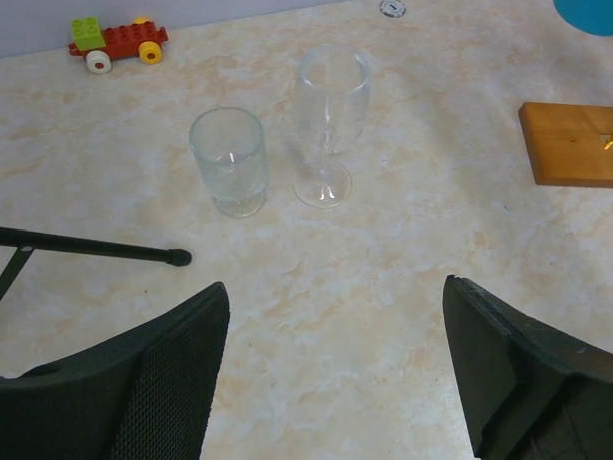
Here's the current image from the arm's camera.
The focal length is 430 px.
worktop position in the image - [411, 253]
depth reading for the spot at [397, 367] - 42.5 centimetres
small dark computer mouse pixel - can't see any small dark computer mouse
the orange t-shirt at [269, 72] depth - orange t-shirt not visible
